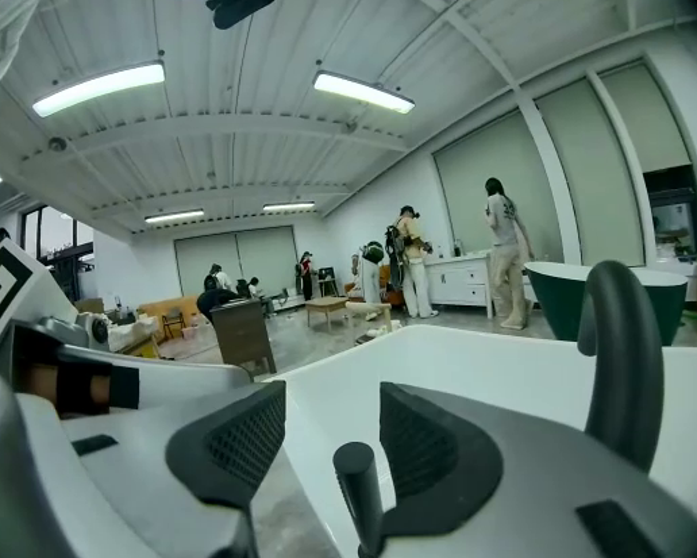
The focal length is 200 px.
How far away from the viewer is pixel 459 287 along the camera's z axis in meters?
2.590

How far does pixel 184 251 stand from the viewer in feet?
12.975

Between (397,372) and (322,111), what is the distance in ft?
9.392

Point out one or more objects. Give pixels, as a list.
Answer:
- upright black rod [357,491]

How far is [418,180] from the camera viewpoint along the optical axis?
3.399m

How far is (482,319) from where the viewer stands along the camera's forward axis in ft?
7.596

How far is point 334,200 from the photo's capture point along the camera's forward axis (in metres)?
5.188

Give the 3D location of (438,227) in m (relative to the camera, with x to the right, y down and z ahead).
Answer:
(1.513, -0.856, 3.264)

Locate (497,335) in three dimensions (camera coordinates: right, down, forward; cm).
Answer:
(53.2, 19.8, 63.4)

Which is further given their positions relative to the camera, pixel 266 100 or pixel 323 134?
pixel 323 134

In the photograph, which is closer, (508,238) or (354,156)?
(508,238)

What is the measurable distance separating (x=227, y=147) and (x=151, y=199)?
6.578 feet

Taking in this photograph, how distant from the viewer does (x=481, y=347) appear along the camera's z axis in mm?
658

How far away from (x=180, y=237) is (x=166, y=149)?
9.278 feet

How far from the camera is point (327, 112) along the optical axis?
2.173m

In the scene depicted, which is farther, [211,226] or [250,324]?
[211,226]

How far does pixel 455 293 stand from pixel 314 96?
302.8 centimetres

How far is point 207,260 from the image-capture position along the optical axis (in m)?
4.228
